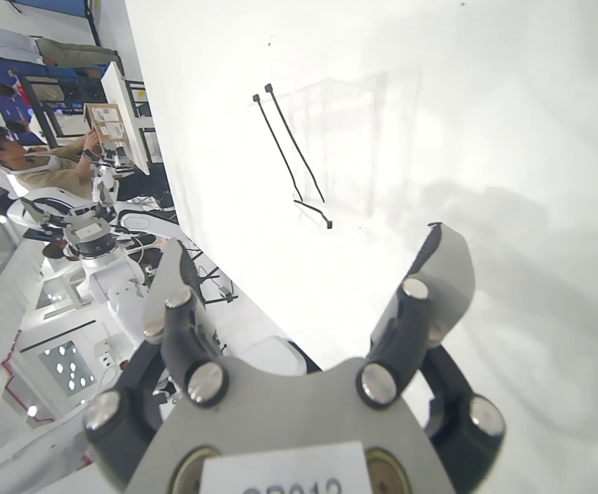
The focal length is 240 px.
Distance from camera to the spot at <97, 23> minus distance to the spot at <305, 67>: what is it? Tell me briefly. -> by 2.920m
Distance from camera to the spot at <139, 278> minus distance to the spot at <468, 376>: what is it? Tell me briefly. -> by 0.416m
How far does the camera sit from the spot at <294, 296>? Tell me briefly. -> Around 0.298m.
